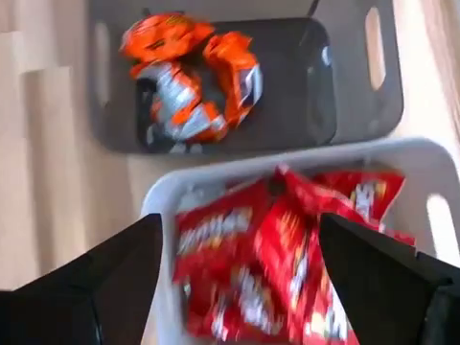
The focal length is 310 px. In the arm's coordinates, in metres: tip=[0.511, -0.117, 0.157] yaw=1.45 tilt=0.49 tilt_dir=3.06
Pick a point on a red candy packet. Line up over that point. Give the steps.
Red candy packet: pixel (217, 226)
Where the gripper would land: (234, 220)
Gap right in the picture ~ -0.013 m
Gap up in the picture ~ -0.005 m
Picture right, in the arm's axes = (cos(yaw), sin(yaw)) = (cos(1.45), sin(1.45)) = (0.121, 0.993)
Picture up, in the arm's axes = (-sin(yaw), cos(yaw)) = (-0.993, 0.121)
Move = gap right * picture right + gap up * picture up = -0.013 * (0.121, 0.993) + (-0.005) * (-0.993, 0.121) = (0.003, -0.014) m
New position = tip + move = (0.511, -0.117) + (0.003, -0.014) = (0.514, -0.131) m
Distance to move = sqrt(0.003**2 + (-0.014)**2) = 0.014 m
Lined up before moving (within 0.02 m)? 0.014 < 0.02, so yes
